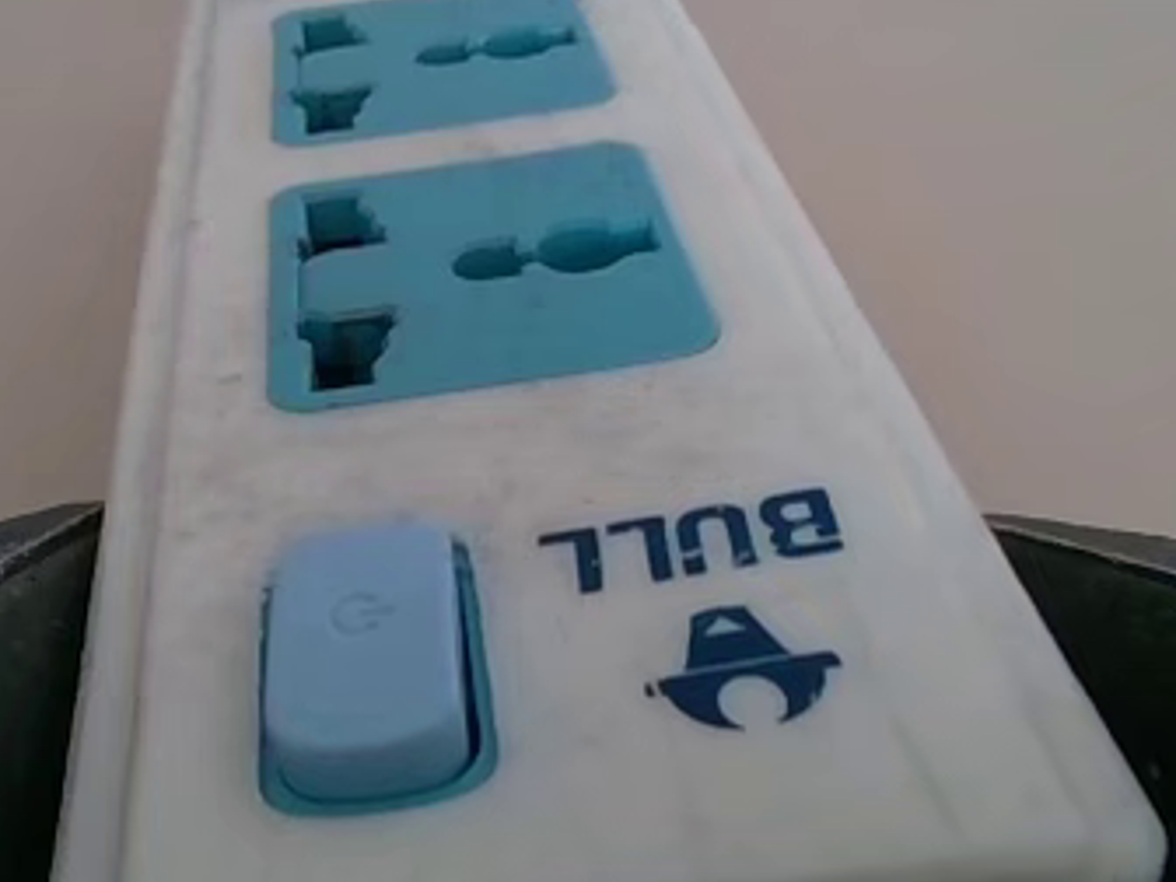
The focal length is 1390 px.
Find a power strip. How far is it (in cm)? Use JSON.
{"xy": [593, 747], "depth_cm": 6.8}
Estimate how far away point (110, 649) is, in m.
0.076
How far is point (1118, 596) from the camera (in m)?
0.076
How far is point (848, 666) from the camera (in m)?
0.070
